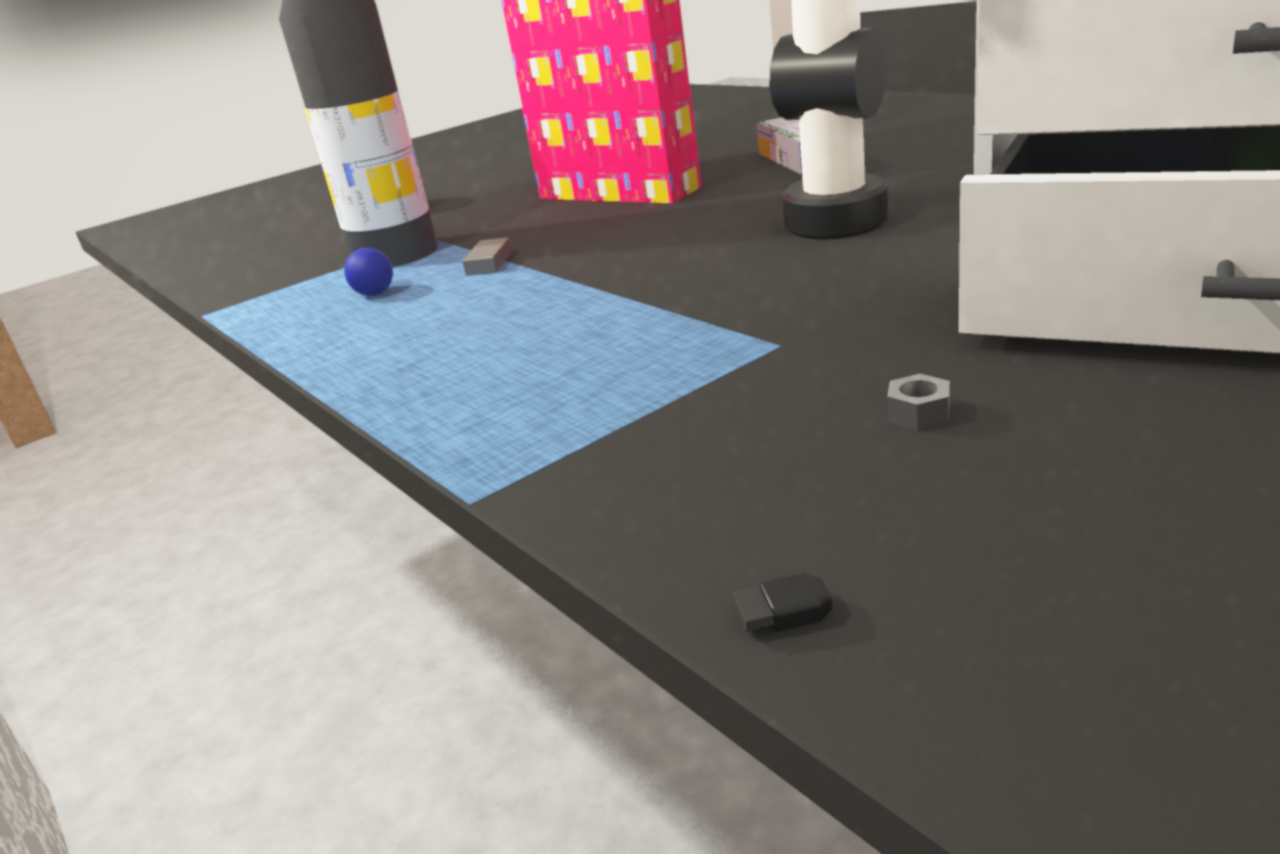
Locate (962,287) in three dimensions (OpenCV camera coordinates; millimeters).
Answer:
(195, -84, 579)

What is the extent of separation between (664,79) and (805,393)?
0.498 m

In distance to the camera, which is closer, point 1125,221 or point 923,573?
point 923,573

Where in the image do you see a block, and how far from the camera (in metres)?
[487,256], 0.875 metres

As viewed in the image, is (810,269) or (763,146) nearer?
(810,269)

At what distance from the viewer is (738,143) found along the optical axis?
119.9 cm

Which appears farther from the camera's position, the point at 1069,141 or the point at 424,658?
the point at 424,658

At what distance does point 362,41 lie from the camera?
0.857 m

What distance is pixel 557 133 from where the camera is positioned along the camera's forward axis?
1040mm

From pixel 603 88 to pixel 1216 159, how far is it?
0.567 meters

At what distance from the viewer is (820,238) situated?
2.716 feet

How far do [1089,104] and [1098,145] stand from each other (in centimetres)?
14.6

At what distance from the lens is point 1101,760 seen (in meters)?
0.319

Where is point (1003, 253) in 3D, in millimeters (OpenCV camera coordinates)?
(212, -101, 557)

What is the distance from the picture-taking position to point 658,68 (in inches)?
37.01

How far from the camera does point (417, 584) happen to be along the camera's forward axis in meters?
1.882

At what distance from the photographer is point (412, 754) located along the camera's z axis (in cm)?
148.6

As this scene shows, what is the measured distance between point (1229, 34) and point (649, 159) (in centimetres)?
58.0
